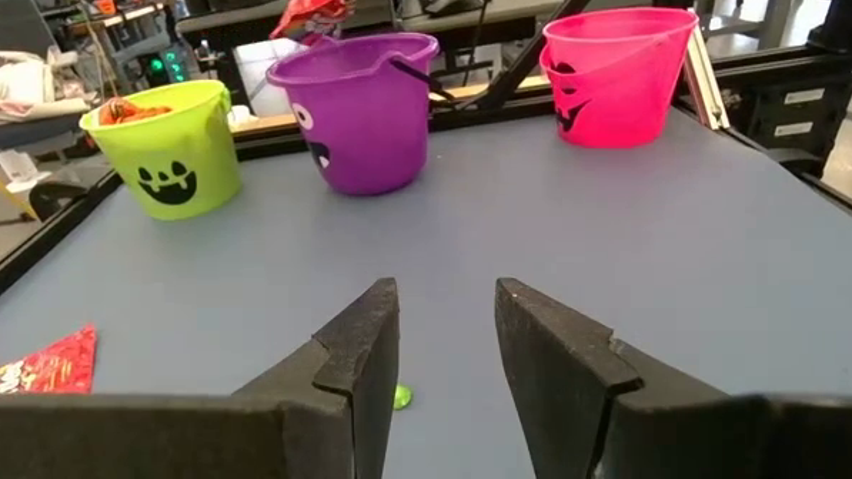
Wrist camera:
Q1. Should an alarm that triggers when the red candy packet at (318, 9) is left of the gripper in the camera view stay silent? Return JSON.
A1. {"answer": "no"}

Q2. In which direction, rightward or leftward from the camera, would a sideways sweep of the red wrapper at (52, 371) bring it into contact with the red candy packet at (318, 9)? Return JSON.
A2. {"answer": "rightward"}

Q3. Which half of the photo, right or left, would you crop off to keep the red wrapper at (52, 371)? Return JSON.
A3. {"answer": "right"}

